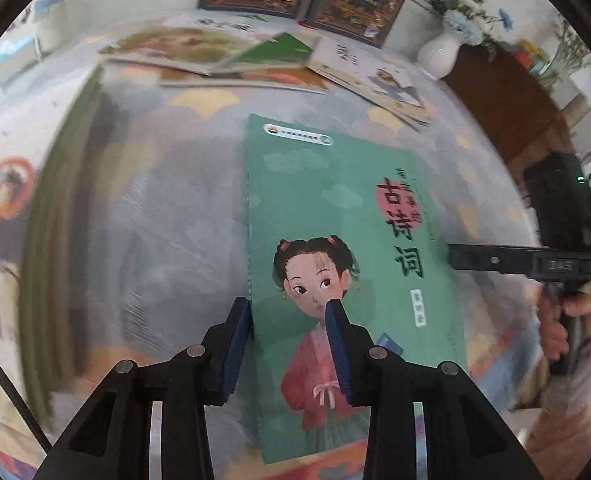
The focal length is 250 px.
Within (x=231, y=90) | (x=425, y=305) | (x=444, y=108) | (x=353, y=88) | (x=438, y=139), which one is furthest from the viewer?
(x=444, y=108)

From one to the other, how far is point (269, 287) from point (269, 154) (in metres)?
0.10

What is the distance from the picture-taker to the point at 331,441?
105 millimetres

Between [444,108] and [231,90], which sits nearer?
[231,90]

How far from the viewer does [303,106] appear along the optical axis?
206 mm

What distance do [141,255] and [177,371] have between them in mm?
76

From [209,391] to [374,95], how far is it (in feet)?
1.06

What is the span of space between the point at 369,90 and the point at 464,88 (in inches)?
20.73

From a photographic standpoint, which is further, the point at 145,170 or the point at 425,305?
the point at 425,305

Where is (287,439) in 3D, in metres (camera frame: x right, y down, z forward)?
(-0.003, 0.107, 0.100)

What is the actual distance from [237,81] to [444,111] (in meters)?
0.38

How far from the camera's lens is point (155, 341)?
10.1 cm

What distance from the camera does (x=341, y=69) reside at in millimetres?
256

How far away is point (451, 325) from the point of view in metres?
0.16

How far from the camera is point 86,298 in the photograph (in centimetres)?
9.4

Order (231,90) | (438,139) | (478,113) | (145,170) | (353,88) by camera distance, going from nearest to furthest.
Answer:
(145,170) → (231,90) → (353,88) → (438,139) → (478,113)

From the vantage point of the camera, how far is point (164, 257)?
0.389 ft

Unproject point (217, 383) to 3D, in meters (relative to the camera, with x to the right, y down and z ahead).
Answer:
(-0.024, 0.046, 0.066)

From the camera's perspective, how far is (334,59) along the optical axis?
267 millimetres

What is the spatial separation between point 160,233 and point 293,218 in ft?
0.26

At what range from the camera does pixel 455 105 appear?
0.42 metres

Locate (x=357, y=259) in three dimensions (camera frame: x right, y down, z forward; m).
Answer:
(0.040, 0.013, 0.154)

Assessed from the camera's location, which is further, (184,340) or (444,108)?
(444,108)
